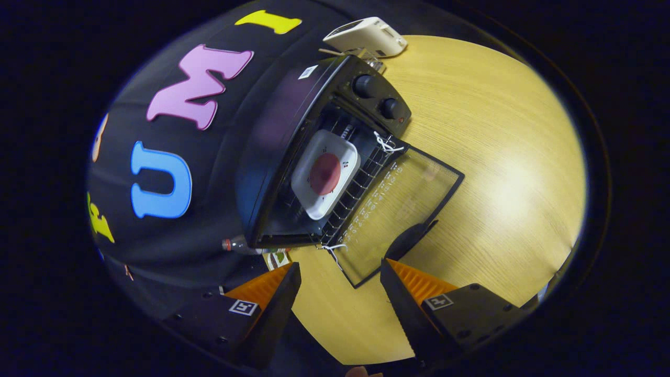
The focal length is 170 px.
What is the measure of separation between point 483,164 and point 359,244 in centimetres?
28.0

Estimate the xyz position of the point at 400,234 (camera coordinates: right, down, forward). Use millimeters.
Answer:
(103, 75, 271)

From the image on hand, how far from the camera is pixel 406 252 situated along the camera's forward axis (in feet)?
0.845

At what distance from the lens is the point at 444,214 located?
0.228m

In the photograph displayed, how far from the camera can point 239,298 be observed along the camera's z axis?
75 millimetres

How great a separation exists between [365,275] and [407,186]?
214mm

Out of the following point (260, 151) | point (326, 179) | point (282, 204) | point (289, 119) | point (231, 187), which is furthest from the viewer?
point (231, 187)

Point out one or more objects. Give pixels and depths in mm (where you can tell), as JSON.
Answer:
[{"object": "table", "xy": [497, 157]}, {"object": "white square plate", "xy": [325, 175], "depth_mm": 295}, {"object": "white appliance", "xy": [366, 36]}, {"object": "wire rack", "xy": [360, 180]}, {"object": "black toaster oven", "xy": [283, 136], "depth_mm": 180}, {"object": "red cap", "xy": [227, 244], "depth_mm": 317}]

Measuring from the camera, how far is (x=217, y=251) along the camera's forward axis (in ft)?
2.147

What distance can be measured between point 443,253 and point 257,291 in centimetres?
25.6

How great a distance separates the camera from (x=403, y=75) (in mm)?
283

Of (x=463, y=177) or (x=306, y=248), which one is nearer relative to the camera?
(x=463, y=177)

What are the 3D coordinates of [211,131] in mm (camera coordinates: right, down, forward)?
(-439, -249, 422)

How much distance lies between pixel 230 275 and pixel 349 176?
0.842 metres

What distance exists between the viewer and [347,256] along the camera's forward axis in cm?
33.9

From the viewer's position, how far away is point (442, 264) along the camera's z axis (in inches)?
8.57

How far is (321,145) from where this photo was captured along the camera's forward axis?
30.6 centimetres

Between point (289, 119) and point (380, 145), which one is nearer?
point (289, 119)
